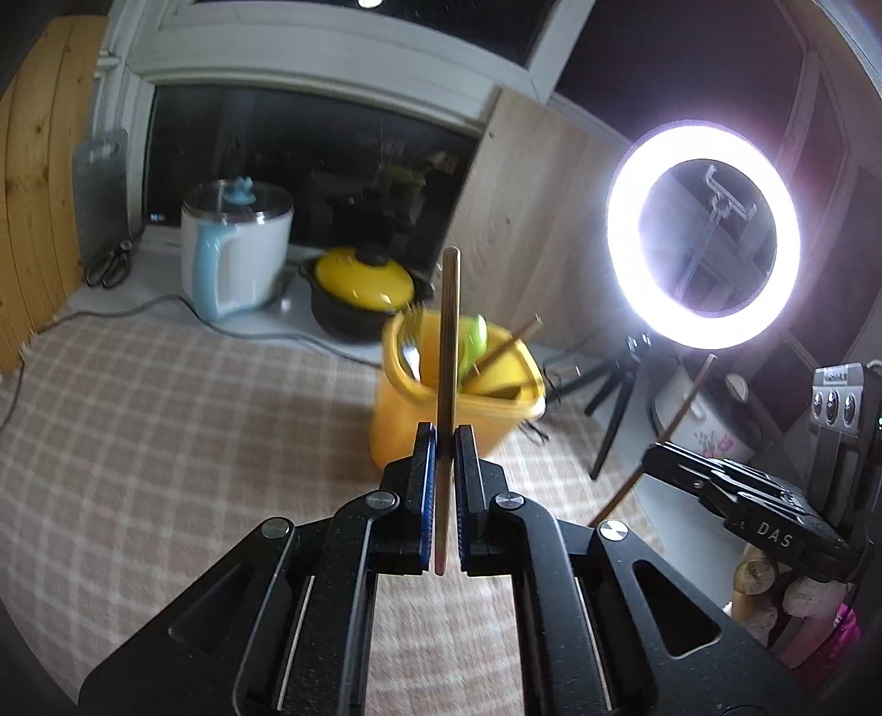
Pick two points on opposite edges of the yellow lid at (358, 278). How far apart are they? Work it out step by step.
Physical span ≈ 14.1 cm
Edges: (315, 264), (413, 296)
Apparent span = √((413 − 315)² + (296 − 264)²) = 103 px
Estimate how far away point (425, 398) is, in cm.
23.8
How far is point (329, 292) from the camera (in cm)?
40.9
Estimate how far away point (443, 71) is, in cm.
37.1
